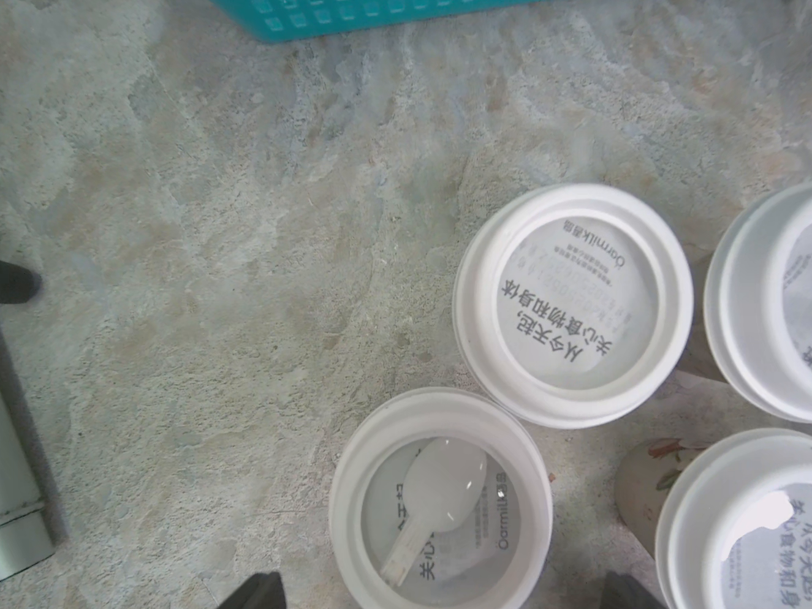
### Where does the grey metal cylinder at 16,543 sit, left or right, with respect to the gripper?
left

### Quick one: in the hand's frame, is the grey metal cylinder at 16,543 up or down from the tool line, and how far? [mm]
down: 59 mm

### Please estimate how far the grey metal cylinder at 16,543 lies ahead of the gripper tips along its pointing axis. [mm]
~60 mm

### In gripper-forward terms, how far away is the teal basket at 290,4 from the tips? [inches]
~5.5 in

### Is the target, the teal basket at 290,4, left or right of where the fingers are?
left

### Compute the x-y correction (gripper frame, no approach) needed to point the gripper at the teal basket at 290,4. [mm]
left: 61 mm, up: 129 mm

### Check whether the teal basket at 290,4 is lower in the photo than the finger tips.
no

